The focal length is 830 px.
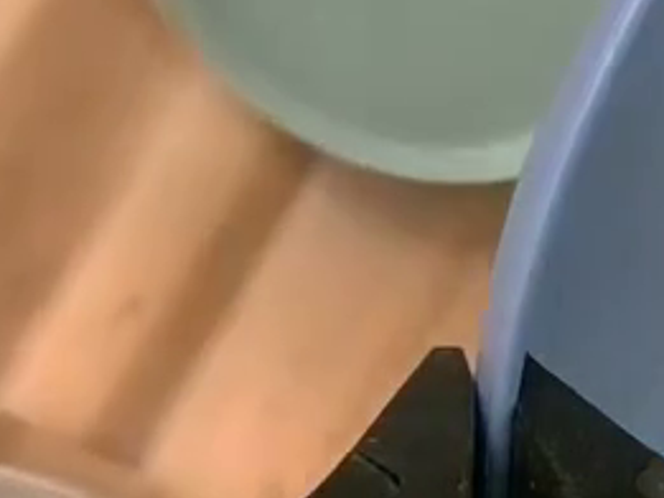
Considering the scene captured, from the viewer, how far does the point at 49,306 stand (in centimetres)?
23.3

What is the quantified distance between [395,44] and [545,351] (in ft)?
0.530

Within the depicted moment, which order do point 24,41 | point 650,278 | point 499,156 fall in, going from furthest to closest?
point 499,156 → point 24,41 → point 650,278

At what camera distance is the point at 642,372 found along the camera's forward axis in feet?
0.375

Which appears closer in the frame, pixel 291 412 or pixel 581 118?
pixel 581 118

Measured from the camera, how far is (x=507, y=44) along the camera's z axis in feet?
0.833

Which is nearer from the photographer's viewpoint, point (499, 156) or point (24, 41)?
point (24, 41)

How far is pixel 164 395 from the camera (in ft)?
0.789

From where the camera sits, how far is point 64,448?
9.28 inches

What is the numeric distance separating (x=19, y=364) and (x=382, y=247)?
0.350 feet

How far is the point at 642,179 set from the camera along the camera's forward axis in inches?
4.17

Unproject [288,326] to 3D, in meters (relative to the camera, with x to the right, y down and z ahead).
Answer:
(-0.012, 0.023, 0.246)

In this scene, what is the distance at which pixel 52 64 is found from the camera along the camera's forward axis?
0.756 feet

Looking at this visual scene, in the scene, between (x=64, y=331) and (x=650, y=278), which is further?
(x=64, y=331)

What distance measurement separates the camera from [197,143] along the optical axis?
239mm

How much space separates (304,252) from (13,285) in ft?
0.260

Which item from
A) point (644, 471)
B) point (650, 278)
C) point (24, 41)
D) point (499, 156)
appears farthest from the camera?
point (499, 156)

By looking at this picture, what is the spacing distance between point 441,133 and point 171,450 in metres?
0.122

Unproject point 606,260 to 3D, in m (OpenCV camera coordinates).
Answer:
(0.037, 0.001, 0.106)

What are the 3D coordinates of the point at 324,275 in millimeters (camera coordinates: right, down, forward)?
(-2, 8, 248)

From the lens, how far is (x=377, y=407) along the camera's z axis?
25.3 cm
